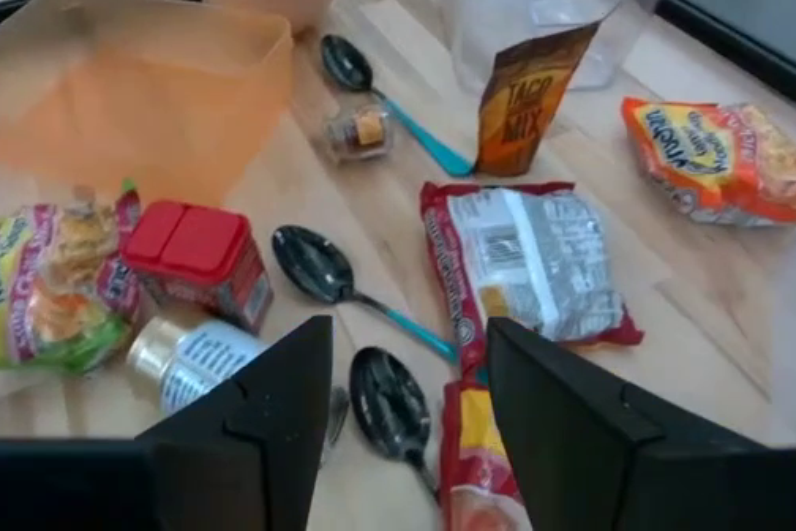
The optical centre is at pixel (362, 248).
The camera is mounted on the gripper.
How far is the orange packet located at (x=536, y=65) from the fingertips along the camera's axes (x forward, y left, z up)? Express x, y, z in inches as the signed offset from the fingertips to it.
(8.7, -4.0, 5.4)

